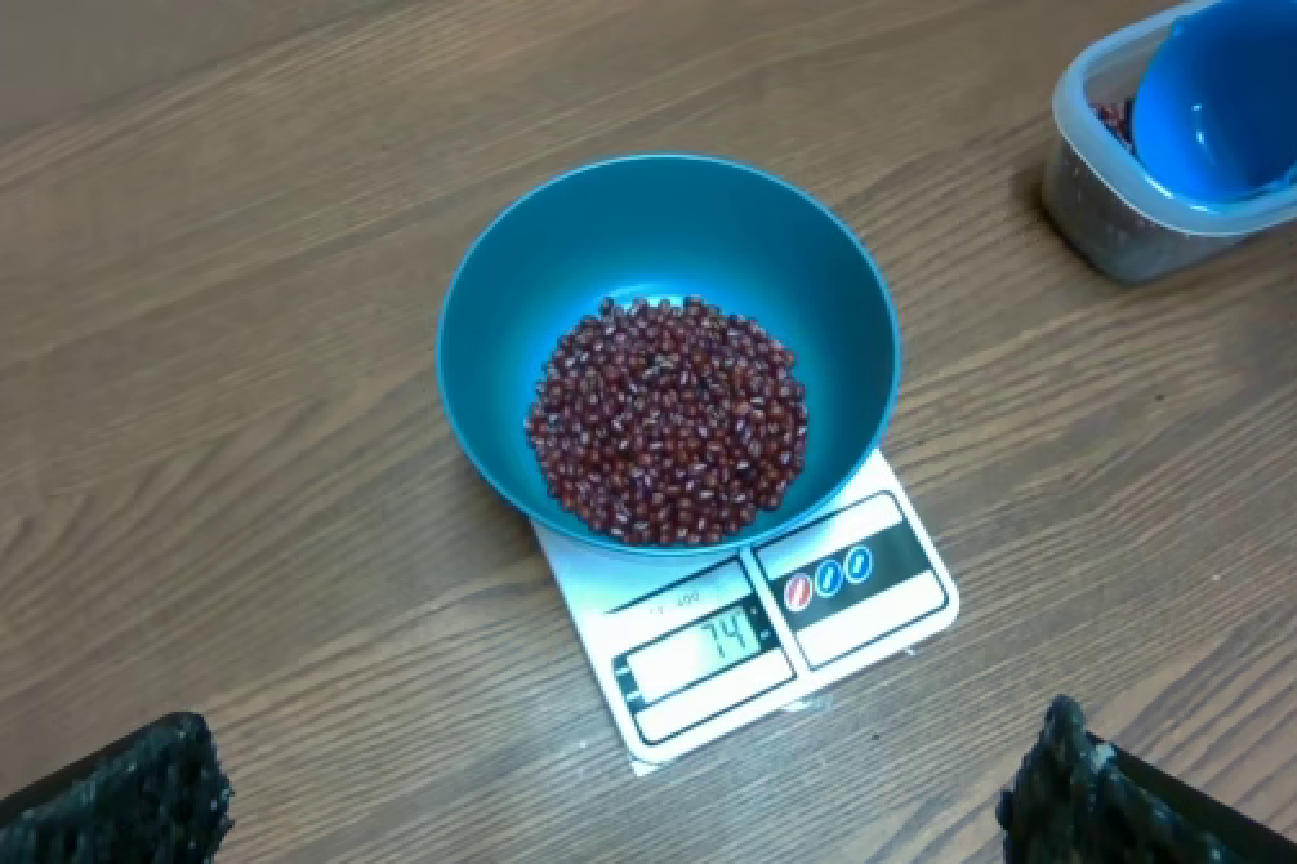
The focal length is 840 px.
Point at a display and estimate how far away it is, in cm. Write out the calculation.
Location: (712, 643)
Edge pixels: (634, 680), (752, 627)
Apparent size = √((752 − 634)² + (680 − 627)²) = 129 px
Real size ≈ 5.3 cm
Depth = focal length × real size ÷ apparent size = 840 × 5.3 ÷ 129 = 34.5 cm
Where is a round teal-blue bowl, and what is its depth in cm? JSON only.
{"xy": [648, 228], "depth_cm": 36.1}
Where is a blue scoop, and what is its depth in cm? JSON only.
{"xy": [1257, 88], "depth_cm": 38.1}
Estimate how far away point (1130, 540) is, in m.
0.376
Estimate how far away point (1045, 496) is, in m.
0.385
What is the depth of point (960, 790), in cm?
33.5
